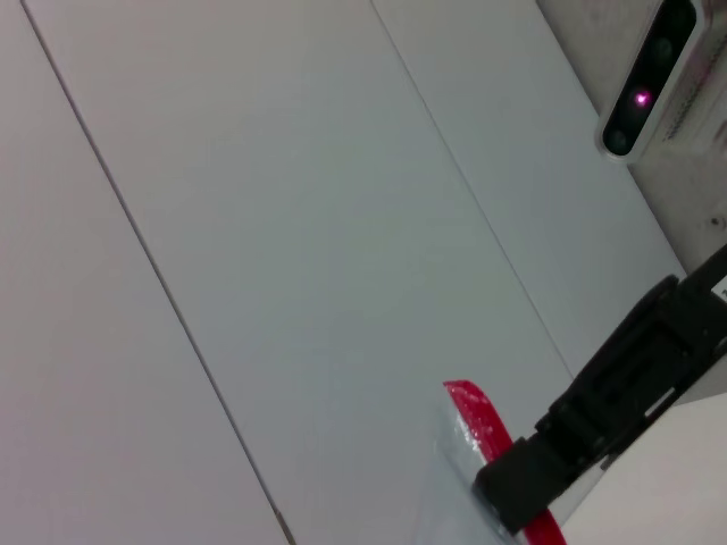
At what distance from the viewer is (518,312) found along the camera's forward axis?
64.2cm

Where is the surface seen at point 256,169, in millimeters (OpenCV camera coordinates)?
(-73, -78, 508)

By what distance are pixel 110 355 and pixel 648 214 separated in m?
0.68

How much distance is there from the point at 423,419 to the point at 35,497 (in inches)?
10.84

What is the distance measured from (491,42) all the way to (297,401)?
18.96 inches

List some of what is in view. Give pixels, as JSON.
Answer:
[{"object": "zipper", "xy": [478, 419]}]

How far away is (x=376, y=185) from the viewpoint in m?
0.58

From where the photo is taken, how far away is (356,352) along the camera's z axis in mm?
514

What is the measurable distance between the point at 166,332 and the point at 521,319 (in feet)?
1.12

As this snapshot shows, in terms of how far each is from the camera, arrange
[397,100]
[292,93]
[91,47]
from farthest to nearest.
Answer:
[397,100] → [292,93] → [91,47]

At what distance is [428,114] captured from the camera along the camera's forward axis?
65.5 centimetres

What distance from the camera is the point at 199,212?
471mm

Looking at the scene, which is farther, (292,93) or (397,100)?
(397,100)

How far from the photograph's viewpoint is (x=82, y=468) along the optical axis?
0.38 m

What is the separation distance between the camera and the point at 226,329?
0.46 meters

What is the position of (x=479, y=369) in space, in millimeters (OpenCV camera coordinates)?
(105, 80, 588)

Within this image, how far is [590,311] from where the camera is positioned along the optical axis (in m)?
0.71
